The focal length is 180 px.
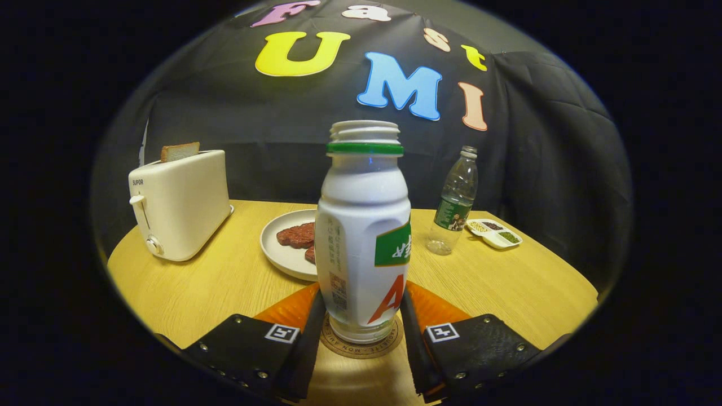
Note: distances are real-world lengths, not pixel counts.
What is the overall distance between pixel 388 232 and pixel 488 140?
3.026ft

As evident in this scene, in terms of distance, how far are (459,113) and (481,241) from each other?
0.59 m

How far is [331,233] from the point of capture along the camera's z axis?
0.285 ft

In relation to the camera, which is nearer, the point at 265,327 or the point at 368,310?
the point at 265,327

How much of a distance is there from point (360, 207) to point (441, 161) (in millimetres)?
668

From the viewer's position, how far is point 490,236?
381 mm

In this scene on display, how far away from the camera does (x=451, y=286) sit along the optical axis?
0.740 feet

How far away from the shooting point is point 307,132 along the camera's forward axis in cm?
45.3

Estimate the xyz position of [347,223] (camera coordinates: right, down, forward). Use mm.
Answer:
(-9, 6, 81)

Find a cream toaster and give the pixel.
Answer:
(179, 206)

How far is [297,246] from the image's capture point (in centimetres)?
26.2

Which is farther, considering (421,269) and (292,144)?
(292,144)

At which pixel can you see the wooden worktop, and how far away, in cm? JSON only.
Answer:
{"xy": [225, 281], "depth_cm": 17.2}

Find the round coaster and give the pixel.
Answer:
(359, 349)

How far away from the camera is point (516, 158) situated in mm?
699

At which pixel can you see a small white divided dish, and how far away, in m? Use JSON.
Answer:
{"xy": [495, 232], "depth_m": 0.399}

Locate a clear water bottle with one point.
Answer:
(454,203)

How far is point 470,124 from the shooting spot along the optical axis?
621 millimetres

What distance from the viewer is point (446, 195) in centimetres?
29.9

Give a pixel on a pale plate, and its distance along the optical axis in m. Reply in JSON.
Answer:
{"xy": [285, 248], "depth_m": 0.261}

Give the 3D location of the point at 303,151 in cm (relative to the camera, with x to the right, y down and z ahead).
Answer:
(-17.5, -18.6, 46.9)

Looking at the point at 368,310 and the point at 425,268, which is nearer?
the point at 368,310

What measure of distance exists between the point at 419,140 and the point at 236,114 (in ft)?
1.96
